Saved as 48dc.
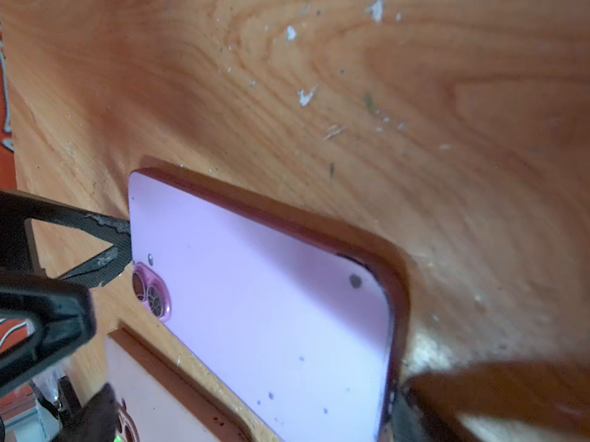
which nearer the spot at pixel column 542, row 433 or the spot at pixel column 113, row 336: The spot at pixel column 542, row 433.
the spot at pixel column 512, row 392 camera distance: 0.084 meters.
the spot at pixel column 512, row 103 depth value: 0.073 meters.
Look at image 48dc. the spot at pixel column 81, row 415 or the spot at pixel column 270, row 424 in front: The spot at pixel column 81, row 415.
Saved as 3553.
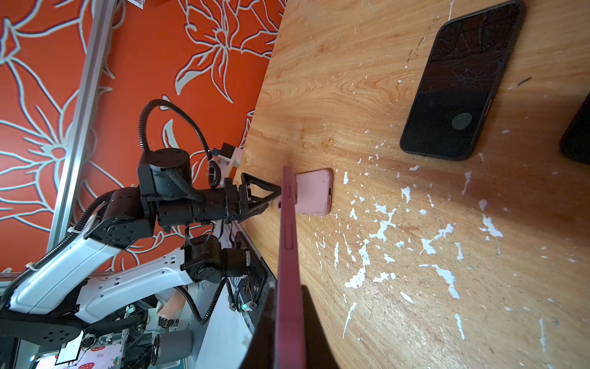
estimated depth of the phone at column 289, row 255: 0.086 meters.
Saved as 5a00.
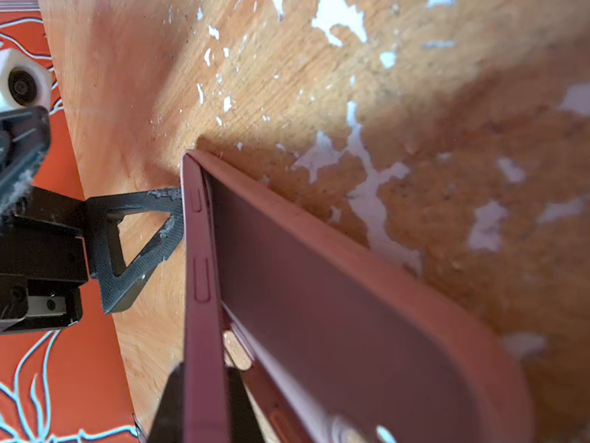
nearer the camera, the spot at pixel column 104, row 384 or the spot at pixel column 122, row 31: The spot at pixel column 122, row 31.
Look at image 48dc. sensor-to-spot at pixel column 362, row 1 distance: 0.087 meters.
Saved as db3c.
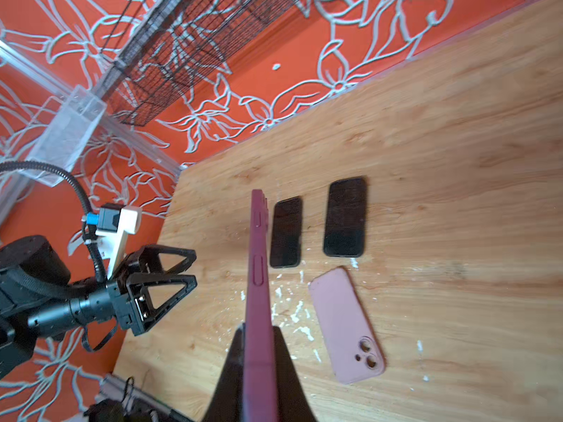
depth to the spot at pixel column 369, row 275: 0.408 meters.
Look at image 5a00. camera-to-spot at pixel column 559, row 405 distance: 0.085 meters.
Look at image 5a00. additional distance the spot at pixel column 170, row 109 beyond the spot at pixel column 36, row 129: 0.096 meters.
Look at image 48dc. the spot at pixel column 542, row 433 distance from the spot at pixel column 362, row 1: 0.095 meters.
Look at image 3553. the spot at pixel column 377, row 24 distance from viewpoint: 0.346 meters.
